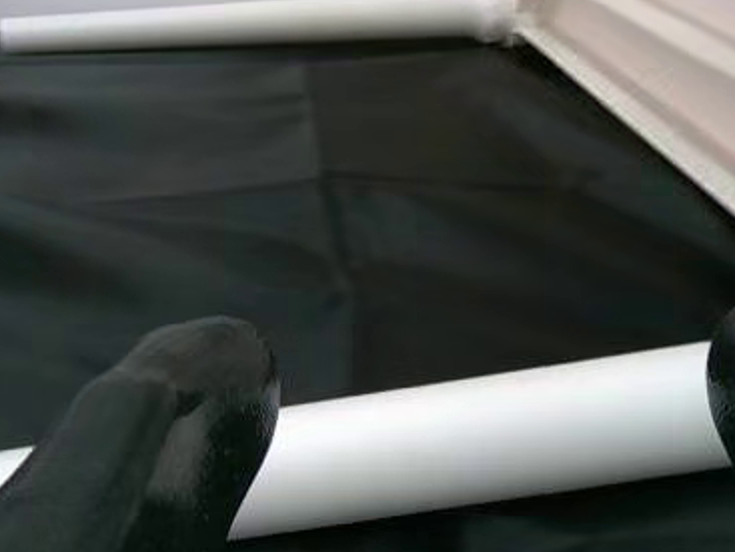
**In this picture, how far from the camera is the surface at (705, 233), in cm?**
31.5

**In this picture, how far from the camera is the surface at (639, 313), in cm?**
25.6

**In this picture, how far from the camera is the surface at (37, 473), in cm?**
6.5

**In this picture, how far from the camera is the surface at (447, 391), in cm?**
19.8

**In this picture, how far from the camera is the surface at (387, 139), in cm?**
42.1

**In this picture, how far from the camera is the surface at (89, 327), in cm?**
25.6

